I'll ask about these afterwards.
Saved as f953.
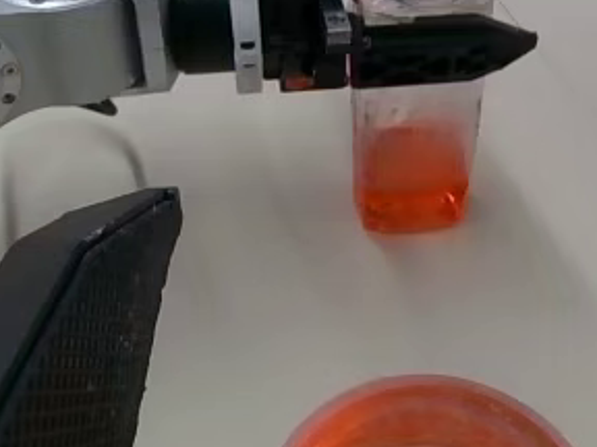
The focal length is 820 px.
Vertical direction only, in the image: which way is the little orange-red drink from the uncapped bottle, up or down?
down

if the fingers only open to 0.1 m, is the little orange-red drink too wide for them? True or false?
false

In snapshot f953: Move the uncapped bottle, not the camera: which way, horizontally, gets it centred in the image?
left

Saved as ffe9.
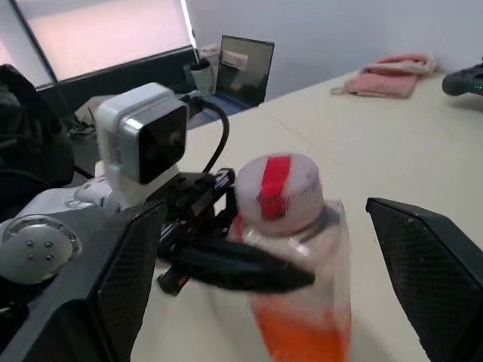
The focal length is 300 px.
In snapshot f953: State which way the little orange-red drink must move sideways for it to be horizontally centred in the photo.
left

